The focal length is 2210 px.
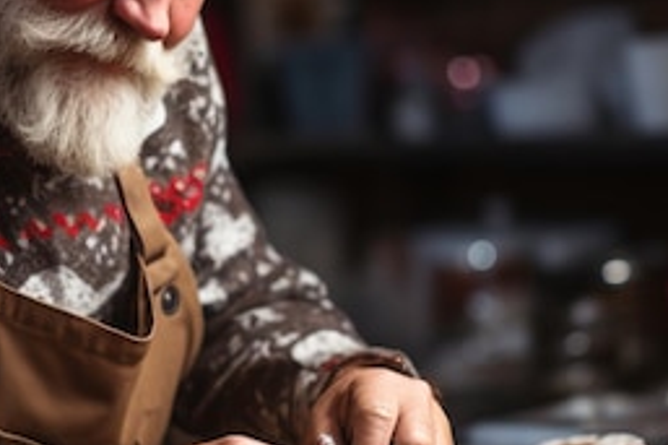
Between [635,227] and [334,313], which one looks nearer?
[334,313]

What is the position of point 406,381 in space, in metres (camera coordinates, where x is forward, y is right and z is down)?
(2.48, 0.08, 0.18)

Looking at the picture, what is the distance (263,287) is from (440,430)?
46 cm

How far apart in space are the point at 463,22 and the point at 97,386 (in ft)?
11.2

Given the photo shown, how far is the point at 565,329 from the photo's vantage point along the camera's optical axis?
4.61 meters

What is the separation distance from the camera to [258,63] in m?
5.93

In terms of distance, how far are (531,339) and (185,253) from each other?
2.24 m

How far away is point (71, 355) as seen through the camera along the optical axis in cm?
246

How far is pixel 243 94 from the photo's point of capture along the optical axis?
591cm

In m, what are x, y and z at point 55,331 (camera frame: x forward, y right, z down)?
(2.44, -0.31, 0.12)

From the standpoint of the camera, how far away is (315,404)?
251 cm

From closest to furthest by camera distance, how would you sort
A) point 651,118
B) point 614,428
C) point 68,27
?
point 68,27 → point 614,428 → point 651,118

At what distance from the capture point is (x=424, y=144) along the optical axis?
5.46 m

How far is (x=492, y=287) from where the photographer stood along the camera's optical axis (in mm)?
5262

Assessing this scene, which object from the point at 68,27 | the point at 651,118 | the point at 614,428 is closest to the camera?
the point at 68,27

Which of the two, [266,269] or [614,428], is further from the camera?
[614,428]

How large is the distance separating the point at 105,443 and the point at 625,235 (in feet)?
9.93

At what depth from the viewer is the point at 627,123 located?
504 centimetres

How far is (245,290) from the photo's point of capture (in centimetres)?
279

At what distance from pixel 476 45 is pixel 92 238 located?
10.7ft

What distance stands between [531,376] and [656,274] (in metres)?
0.35

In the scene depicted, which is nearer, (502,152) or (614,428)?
(614,428)

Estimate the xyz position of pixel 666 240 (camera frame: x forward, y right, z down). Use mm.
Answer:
(5330, 797, 43)
